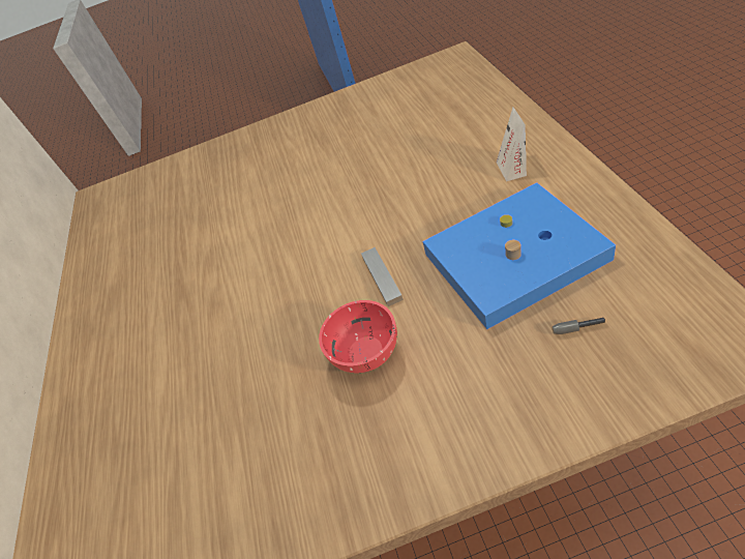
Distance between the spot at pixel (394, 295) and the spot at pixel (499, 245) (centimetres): 14.7 cm
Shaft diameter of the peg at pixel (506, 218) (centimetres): 1.6 cm
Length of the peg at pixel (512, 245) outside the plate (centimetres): 1.7 cm
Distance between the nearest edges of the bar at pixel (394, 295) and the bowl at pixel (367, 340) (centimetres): 3.3 cm
